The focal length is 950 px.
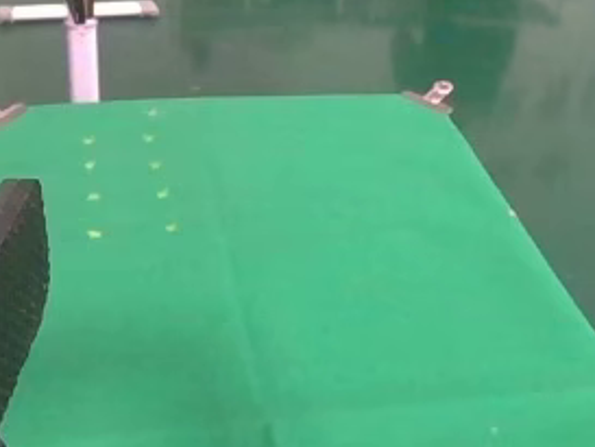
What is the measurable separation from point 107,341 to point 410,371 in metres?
0.27

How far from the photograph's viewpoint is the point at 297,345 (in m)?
0.86

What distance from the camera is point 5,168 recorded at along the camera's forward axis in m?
1.08

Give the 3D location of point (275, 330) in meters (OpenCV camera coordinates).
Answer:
(-0.020, 0.096, 0.874)

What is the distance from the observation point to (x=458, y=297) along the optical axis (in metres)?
0.91

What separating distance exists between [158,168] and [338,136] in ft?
0.72

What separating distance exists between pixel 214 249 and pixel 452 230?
246 millimetres

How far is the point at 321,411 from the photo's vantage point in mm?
800

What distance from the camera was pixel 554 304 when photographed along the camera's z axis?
35.61 inches

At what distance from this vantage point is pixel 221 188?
105.2 centimetres

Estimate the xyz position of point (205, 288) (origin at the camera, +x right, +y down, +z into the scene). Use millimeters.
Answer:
(-88, 62, 920)

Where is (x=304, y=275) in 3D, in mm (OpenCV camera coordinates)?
(6, 50, 937)

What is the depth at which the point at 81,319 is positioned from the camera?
886 millimetres

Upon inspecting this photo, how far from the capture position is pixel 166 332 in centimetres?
87.3

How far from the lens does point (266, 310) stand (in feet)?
2.94
